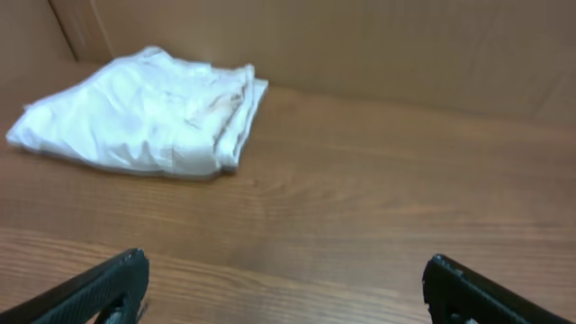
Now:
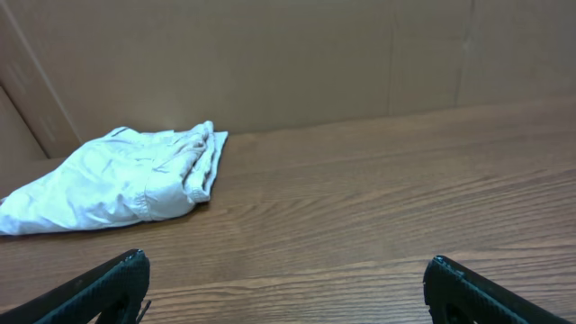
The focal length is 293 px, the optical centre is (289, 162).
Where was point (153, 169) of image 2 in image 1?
[185, 120]
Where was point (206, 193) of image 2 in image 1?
[235, 160]
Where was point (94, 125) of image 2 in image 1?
[127, 37]
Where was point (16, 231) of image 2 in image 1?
[37, 148]
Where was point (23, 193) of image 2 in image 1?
[47, 107]
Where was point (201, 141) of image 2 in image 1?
[239, 92]
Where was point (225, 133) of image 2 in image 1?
[265, 83]
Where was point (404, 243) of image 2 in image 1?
hidden
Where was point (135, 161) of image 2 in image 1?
[165, 95]
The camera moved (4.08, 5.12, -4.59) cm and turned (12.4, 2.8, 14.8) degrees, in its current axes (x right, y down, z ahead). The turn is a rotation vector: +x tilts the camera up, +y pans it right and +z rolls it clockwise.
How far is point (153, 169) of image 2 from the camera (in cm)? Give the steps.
In image 1: (185, 120)
Lens distortion: small
Without the rotation = (185, 120) rotated by (-12.4, -2.8, -14.8) degrees = (169, 213)
Parallax in y = 213 − 169 = 44 px
Pixels from centre = 213 − 162 = 51 px
Depth = (focal length × move down − pixels from centre × move ahead) ÷ parallax = (293 × 5.12 − 51 × (-4.59)) ÷ 44 = (1500.16 − (-234.09)) ÷ 44 = 1734.25 ÷ 44 = 39.4 cm
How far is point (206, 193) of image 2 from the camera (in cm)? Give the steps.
In image 1: (235, 160)
Lens distortion: small
Without the rotation = (235, 160) rotated by (-12.4, -2.8, -14.8) degrees = (228, 240)
Parallax in y = 240 − 193 = 47 px
Pixels from centre = 240 − 162 = 78 px
Depth = (focal length × move down − pixels from centre × move ahead) ÷ parallax = (293 × 5.12 − 78 × (-4.59)) ÷ 47 = (1500.16 − (-358.02)) ÷ 47 = 1858.18 ÷ 47 = 39.5 cm
